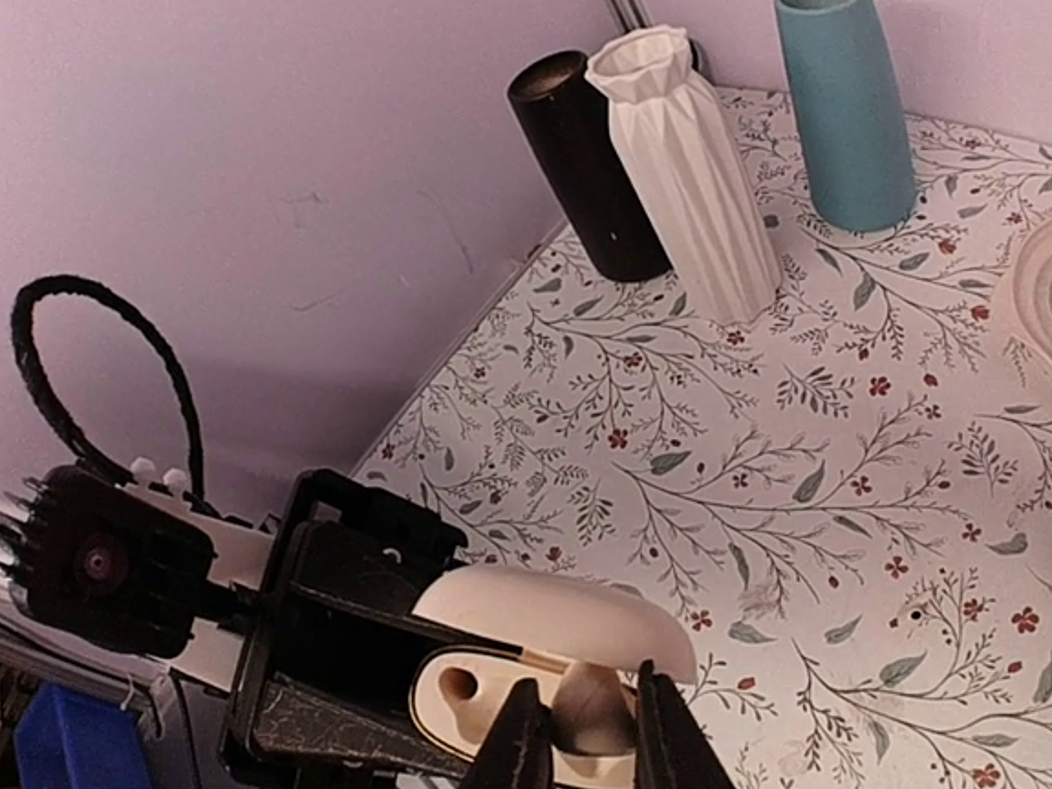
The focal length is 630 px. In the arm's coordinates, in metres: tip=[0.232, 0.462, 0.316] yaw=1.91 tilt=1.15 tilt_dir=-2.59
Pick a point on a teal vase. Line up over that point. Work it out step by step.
Teal vase: at (849, 119)
Where the gripper would land: (810, 748)
Offset right in the picture ≈ 0.140 m
Offset up in the picture ≈ 0.383 m
Picture right, in the arm's axes = (cos(yaw), sin(yaw)) = (cos(1.91), sin(1.91)) = (-0.333, 0.943)
Picture up, in the arm's axes = (-sin(yaw), cos(yaw)) = (-0.943, -0.333)
Move = offset right × picture right + offset up × picture up = 0.140 × (-0.333, 0.943) + 0.383 × (-0.943, -0.333) = (-0.408, 0.004) m
Target = tip + move = (0.232, 0.462) + (-0.408, 0.004) = (-0.176, 0.466) m
Distance to move = √((-0.408)² + 0.004²) = 0.408 m
Lined up already (within 0.02 m)? 0.408 ≥ 0.02, so no
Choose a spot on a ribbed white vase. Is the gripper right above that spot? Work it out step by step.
Ribbed white vase: at (666, 119)
Where the gripper would land: (810, 748)
Offset right in the picture ≈ 0.015 m, ignoring height (the point only appears left of the landing spot because of the viewpoint)
Offset up in the picture ≈ 0.330 m
Picture right, in the arm's axes = (cos(yaw), sin(yaw)) = (cos(1.91), sin(1.91)) = (-0.333, 0.943)
Picture up, in the arm's axes = (-sin(yaw), cos(yaw)) = (-0.943, -0.333)
Move = offset right × picture right + offset up × picture up = 0.015 × (-0.333, 0.943) + 0.330 × (-0.943, -0.333) = (-0.316, -0.096) m
Target = tip + move = (0.232, 0.462) + (-0.316, -0.096) = (-0.084, 0.366) m
Distance to move = √((-0.316)² + (-0.096)²) = 0.330 m
Lined up (within 0.02 m)? 0.330 ≥ 0.02, so no
